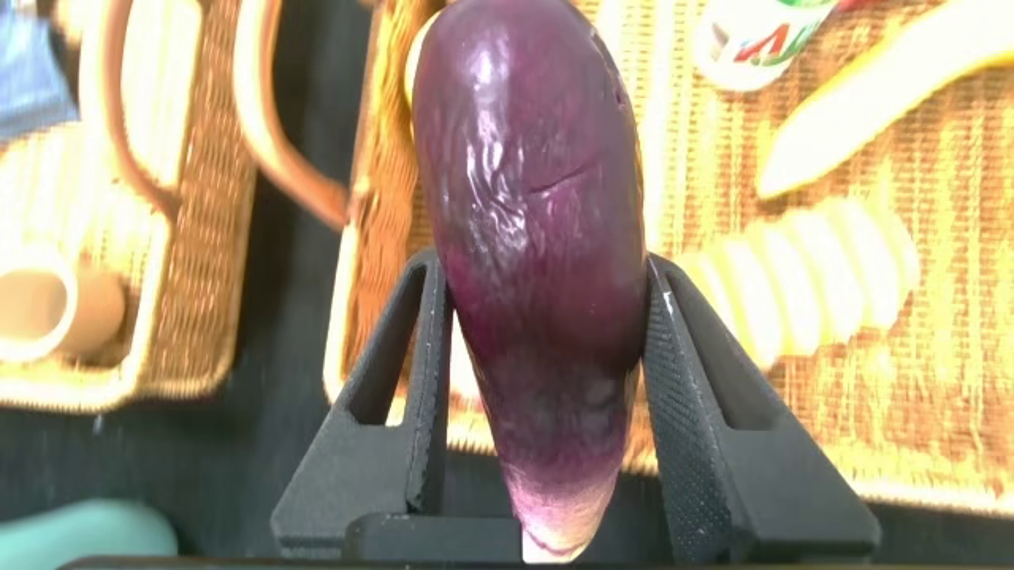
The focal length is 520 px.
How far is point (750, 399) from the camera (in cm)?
8.8
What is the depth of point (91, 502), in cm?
30.6
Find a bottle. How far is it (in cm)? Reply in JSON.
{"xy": [751, 34], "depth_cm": 22.4}
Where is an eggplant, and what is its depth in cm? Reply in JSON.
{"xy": [523, 111], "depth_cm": 8.8}
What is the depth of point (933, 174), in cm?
26.2
